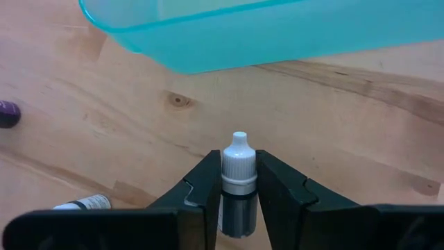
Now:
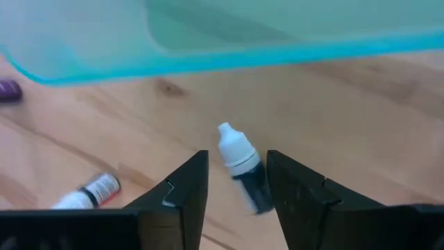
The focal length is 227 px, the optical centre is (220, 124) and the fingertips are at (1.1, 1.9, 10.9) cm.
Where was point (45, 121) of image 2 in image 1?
[38, 144]
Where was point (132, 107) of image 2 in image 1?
[139, 120]
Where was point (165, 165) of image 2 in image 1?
[168, 177]
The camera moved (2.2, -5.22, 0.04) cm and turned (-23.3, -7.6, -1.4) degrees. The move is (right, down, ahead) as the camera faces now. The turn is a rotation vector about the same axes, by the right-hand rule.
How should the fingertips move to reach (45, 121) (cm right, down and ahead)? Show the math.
In image 1: (38, 144)
Lens distortion: small
Without the rotation = (38, 144) rotated by (23.3, 7.6, 1.4) degrees = (76, 47)
Parallax in y = 47 - 121 = -74 px
Pixels from centre = 47 - 124 = -77 px
Depth = (focal length * move down - pixels from centre * move ahead) / parallax = (227 * (-5.22) - (-77) * 0.04) / (-74) = (-1184.94 - (-3.08)) / (-74) = -1181.86 / (-74) = 16.0 cm
Right of the camera = (x - centre x) * depth / focal length = (45 - 220) * 16.0 / 227 = -12.3 cm
Down from the camera = (y - centre y) * depth / focal length = (121 - 124) * 16.0 / 227 = -0.2 cm
From the fingertips = (right, down, depth) - fingertips = (-12.3, -0.2, 16.0) - (1.1, 1.9, 10.9) = (-13.4, -2.1, 5.1) cm
If I closed now, would that point be between the fingertips? no
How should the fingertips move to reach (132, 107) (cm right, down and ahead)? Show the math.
In image 1: (139, 120)
Lens distortion: small
Without the rotation = (139, 120) rotated by (23.3, 7.6, 1.4) degrees = (167, 22)
Parallax in y = 22 - 107 = -85 px
Pixels from centre = 22 - 124 = -102 px
Depth = (focal length * move down - pixels from centre * move ahead) / parallax = (227 * (-5.22) - (-102) * 0.04) / (-85) = (-1184.94 - (-4.08)) / (-85) = -1180.86 / (-85) = 13.9 cm
Right of the camera = (x - centre x) * depth / focal length = (132 - 220) * 13.9 / 227 = -5.4 cm
Down from the camera = (y - centre y) * depth / focal length = (107 - 124) * 13.9 / 227 = -1.0 cm
From the fingertips = (right, down, depth) - fingertips = (-5.4, -1.0, 13.9) - (1.1, 1.9, 10.9) = (-6.5, -2.9, 3.0) cm
If I closed now, would that point be between the fingertips? no
